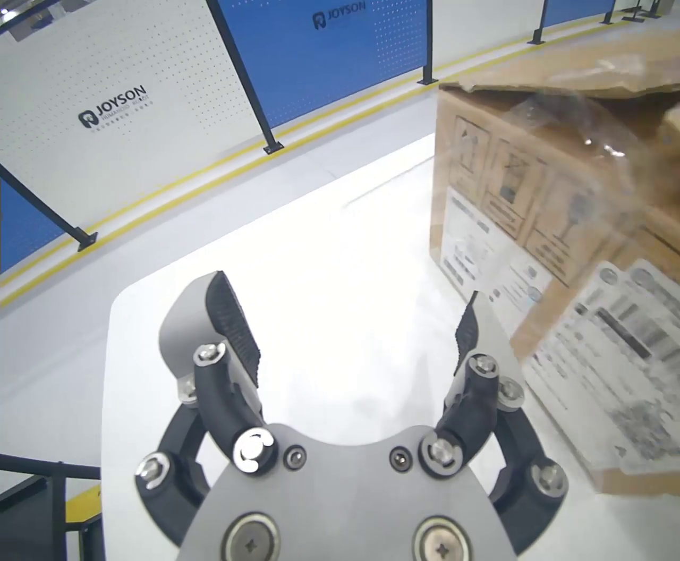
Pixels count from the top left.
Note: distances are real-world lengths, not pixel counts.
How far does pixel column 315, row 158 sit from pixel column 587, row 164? 182.2 centimetres
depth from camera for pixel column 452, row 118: 15.9 centimetres
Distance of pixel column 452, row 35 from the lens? 193.9 centimetres
